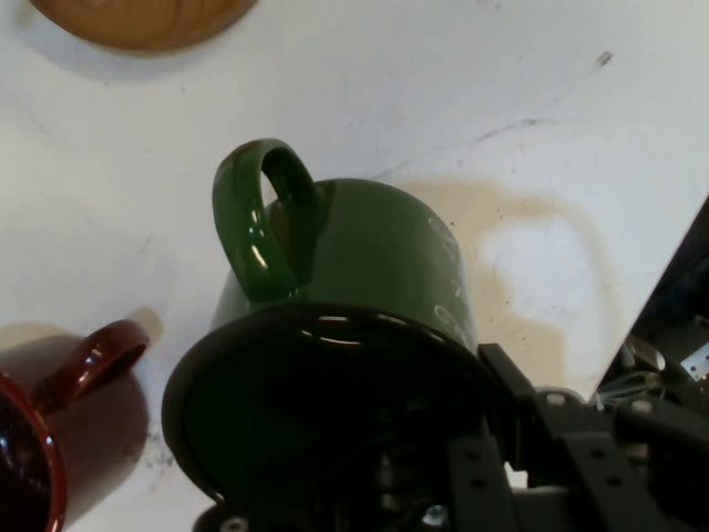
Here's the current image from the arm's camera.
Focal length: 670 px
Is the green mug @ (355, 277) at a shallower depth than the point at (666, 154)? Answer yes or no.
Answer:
Yes
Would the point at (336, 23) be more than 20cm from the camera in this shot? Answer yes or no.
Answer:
Yes
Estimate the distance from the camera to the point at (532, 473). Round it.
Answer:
14cm
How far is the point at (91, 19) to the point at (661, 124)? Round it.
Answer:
27cm
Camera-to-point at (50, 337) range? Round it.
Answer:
34cm
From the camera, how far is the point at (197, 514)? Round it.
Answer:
34cm
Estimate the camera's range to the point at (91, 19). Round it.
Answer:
33cm
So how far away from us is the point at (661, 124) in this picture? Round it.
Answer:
31cm
